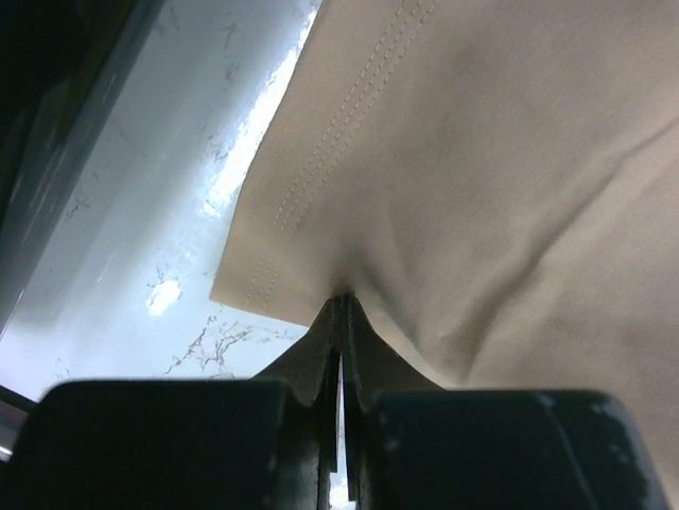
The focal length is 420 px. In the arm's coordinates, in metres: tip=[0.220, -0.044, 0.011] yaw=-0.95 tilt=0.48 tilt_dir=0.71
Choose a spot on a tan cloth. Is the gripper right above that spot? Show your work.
Tan cloth: at (465, 165)
Spot straight below the gripper: (341, 304)
Error right in the picture ≈ 0.039 m
Error up in the picture ≈ 0.051 m
Picture right, in the arm's axes = (cos(yaw), sin(yaw)) = (cos(-0.95), sin(-0.95)) = (0.582, -0.813)
Picture up, in the arm's axes = (-sin(yaw), cos(yaw)) = (0.813, 0.582)
Move = error right × picture right + error up × picture up = 0.039 × (0.582, -0.813) + 0.051 × (0.813, 0.582) = (0.064, -0.002) m
Target = tip + move = (0.220, -0.044) + (0.064, -0.002) = (0.284, -0.046) m
Distance to move = √(0.064² + (-0.002)²) = 0.064 m
Lined up (within 0.02 m)? 0.064 ≥ 0.02, so no
